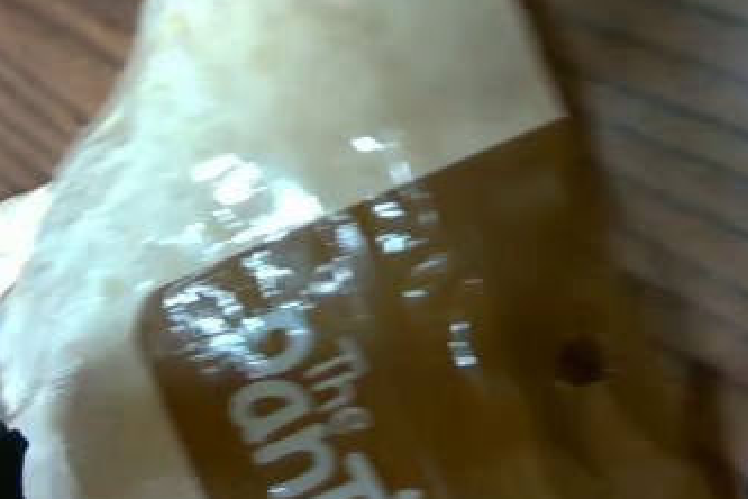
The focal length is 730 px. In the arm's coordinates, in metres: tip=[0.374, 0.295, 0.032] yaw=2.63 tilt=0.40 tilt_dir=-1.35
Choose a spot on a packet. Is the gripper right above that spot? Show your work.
Packet: pixel (324, 380)
Spot straight below the gripper: (421, 429)
Gap right in the picture ≈ -0.014 m
Gap up in the picture ≈ 0.007 m
Picture right, in the arm's axes = (cos(yaw), sin(yaw)) = (cos(2.63), sin(2.63)) = (-0.872, 0.490)
Picture up, in the arm's axes = (-sin(yaw), cos(yaw)) = (-0.490, -0.872)
Move = gap right × picture right + gap up × picture up = -0.014 × (-0.872, 0.490) + 0.007 × (-0.490, -0.872) = (0.009, -0.013) m
Target = tip + move = (0.374, 0.295) + (0.009, -0.013) = (0.383, 0.282) m
Distance to move = √(0.009² + (-0.013)²) = 0.016 m
Lined up (within 0.02 m)? 0.016 < 0.02, so yes
